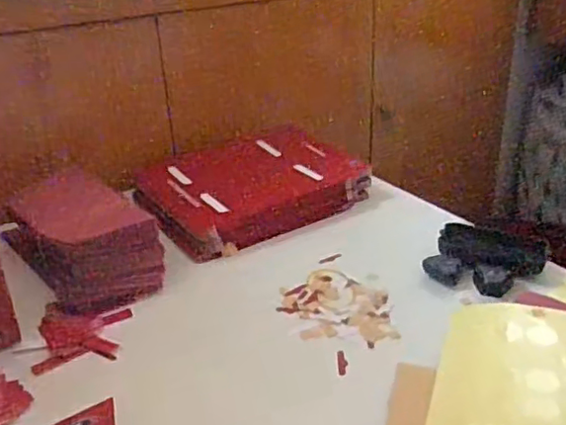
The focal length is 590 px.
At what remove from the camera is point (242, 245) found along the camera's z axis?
0.672 m

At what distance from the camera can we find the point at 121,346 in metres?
0.538

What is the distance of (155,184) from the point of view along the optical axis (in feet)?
2.461

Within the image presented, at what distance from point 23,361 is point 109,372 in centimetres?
7.6

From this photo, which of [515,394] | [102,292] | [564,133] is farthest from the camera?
[564,133]

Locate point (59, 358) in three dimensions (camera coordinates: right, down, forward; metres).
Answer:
(-0.193, 0.127, 0.523)

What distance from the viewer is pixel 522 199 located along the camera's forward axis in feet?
4.797

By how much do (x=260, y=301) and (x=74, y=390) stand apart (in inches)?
7.28

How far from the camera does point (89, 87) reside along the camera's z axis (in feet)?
2.433

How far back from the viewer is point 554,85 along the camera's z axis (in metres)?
1.306

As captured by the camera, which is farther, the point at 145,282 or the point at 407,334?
the point at 145,282

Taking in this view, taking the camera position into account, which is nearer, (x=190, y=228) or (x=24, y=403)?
(x=24, y=403)

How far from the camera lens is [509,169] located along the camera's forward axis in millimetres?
1462

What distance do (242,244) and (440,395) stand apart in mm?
290

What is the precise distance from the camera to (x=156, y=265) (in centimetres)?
61.2

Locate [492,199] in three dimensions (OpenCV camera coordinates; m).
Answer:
(0.547, -0.035, 1.515)

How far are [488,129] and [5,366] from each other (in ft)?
4.132

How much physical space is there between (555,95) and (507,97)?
0.118 m

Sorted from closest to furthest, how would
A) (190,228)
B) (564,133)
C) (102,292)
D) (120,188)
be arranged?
(102,292)
(190,228)
(120,188)
(564,133)

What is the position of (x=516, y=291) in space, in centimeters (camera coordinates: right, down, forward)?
(23.6, 8.0, 58.6)

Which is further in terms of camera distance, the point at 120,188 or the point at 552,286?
the point at 120,188

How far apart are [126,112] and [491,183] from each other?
1041mm

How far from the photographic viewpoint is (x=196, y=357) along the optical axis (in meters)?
0.523
